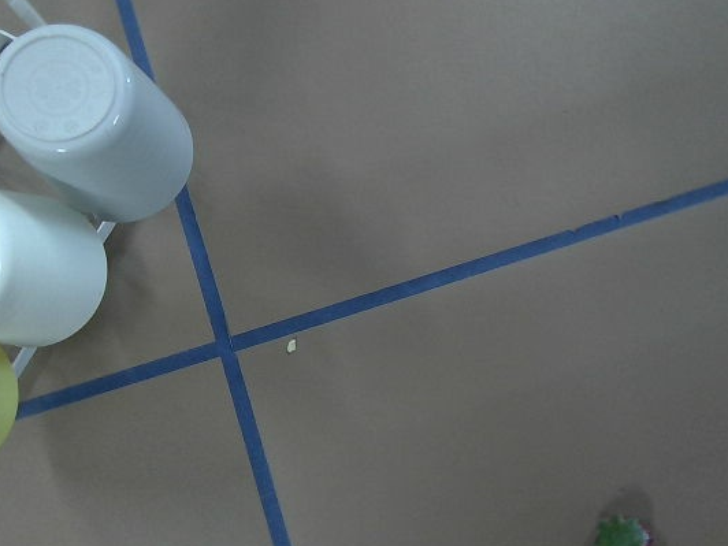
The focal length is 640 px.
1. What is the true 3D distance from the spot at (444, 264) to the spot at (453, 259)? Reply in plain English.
About 0.3 in apart.
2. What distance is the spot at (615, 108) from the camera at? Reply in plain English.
Roughly 16.9 in from the viewpoint.
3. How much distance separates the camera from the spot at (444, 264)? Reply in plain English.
Its depth is about 16.1 in.
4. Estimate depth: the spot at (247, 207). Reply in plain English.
Roughly 16.1 in.
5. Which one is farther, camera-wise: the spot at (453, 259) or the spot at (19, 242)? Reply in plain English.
I'd go with the spot at (453, 259).
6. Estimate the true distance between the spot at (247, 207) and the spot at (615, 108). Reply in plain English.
Straight line: 10.0 in.
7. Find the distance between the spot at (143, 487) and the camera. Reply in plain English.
I'd say 14.9 in.
